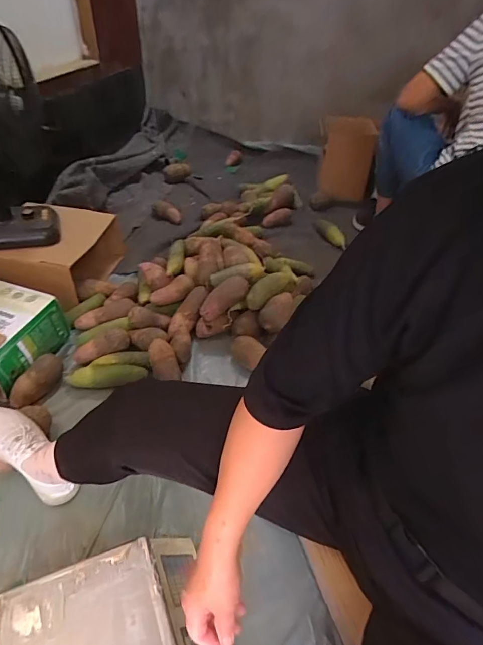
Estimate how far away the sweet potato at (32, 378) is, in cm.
97.0
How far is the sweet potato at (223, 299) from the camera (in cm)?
109.1
